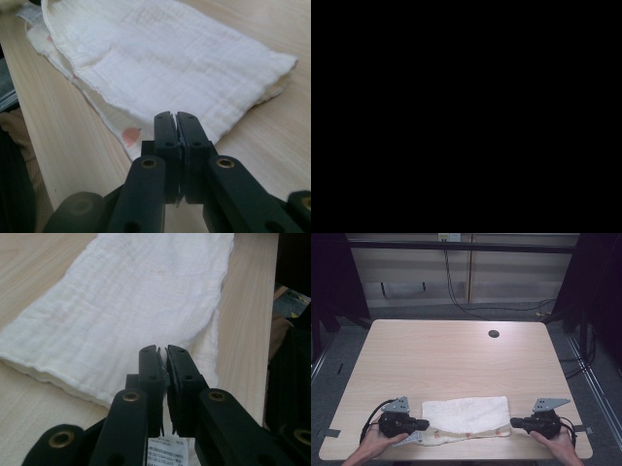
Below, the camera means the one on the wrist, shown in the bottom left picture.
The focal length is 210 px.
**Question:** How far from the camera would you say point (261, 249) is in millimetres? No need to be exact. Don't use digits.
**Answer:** Three hundred six millimetres.

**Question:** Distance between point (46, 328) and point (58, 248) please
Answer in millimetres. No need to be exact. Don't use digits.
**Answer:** Ninety-two millimetres.

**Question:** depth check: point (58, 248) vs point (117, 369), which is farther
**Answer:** Point (58, 248).

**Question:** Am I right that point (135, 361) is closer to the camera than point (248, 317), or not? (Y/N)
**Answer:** Y.

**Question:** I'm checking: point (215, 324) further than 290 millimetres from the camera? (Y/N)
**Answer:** N.

